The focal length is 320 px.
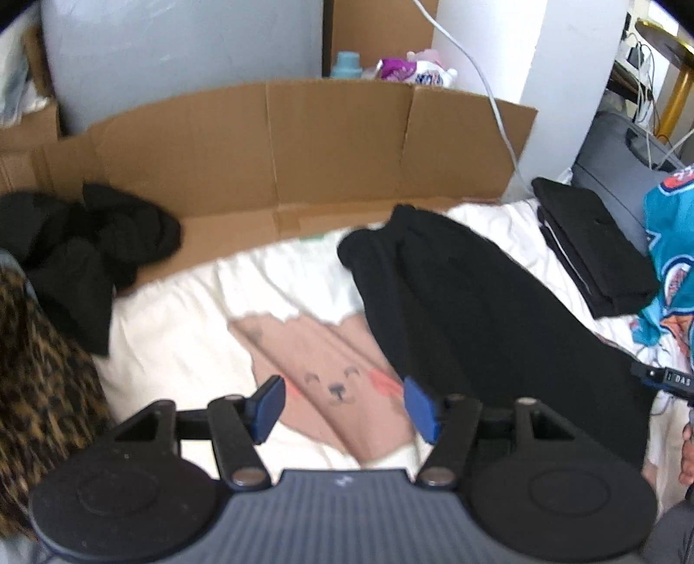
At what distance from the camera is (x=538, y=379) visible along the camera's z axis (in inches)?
13.18

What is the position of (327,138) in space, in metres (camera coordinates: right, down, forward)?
(-0.026, -0.257, 0.446)

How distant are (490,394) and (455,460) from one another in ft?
0.972

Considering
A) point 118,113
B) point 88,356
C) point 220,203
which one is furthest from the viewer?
point 220,203

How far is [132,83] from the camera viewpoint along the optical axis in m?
0.315

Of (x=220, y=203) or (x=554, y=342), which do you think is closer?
(x=554, y=342)

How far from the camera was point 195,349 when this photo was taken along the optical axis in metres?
0.343

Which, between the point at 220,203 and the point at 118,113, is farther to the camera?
the point at 220,203

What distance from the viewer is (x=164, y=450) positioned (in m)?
0.063

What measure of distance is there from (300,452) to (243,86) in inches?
18.54

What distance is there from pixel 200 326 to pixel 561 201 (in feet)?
2.115

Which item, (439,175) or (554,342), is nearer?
(554,342)

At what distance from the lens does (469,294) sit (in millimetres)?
394

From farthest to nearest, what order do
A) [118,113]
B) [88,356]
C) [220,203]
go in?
[220,203]
[118,113]
[88,356]

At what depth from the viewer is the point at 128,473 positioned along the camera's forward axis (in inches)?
2.00

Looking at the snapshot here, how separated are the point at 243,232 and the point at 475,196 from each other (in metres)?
0.439

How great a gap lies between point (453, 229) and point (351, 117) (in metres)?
0.225

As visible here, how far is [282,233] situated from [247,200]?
0.095 m

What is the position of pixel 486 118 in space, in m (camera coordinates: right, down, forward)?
(0.230, -0.302, 0.417)

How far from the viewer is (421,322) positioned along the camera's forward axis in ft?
1.122

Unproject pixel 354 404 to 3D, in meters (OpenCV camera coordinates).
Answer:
(0.011, 0.104, 0.326)

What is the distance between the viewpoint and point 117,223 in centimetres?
41.6

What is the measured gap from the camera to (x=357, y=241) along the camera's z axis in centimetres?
38.9
